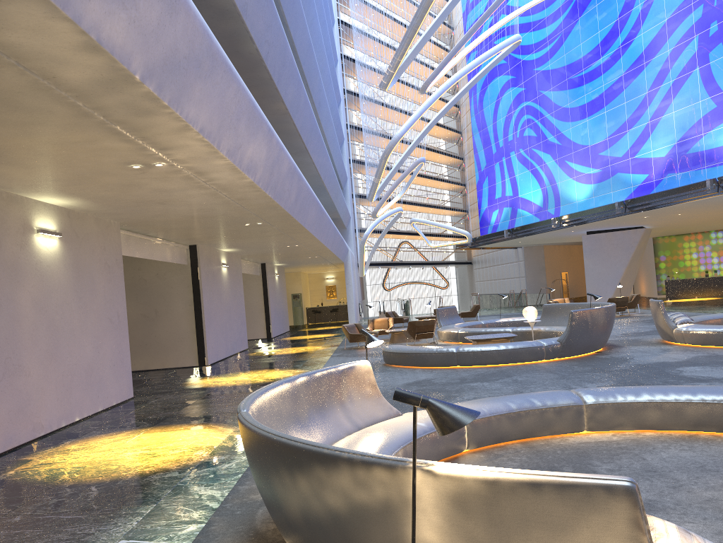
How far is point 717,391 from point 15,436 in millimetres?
8419

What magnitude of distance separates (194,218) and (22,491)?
23.8 feet

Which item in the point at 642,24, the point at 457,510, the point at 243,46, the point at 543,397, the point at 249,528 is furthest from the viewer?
the point at 642,24

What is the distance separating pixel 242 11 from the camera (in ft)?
30.9

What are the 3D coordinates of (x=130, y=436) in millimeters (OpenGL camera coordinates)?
(-3127, -1940, -8462)

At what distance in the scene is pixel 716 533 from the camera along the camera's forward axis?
12.7ft

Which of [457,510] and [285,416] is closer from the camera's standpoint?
[457,510]

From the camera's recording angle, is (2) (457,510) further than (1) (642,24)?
No

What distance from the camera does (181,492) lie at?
569 cm

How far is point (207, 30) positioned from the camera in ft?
19.0

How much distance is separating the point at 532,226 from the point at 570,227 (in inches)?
93.7

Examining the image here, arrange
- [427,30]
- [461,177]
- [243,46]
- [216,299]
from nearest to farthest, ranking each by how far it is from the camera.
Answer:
[243,46] → [216,299] → [427,30] → [461,177]

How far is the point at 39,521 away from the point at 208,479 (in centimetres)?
148

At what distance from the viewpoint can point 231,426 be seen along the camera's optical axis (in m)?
8.57

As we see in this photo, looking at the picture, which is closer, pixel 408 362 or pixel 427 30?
pixel 408 362

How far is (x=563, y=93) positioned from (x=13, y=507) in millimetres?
32862

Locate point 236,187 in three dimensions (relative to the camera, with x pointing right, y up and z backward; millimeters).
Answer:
(-1927, 1626, -9620)

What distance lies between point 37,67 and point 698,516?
18.1 feet

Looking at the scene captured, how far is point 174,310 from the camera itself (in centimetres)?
1770

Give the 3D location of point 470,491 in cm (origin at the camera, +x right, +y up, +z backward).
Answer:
(39, -72, -226)

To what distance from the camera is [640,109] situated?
90.3ft

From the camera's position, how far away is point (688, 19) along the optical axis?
80.9 ft

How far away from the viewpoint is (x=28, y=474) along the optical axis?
6.81m
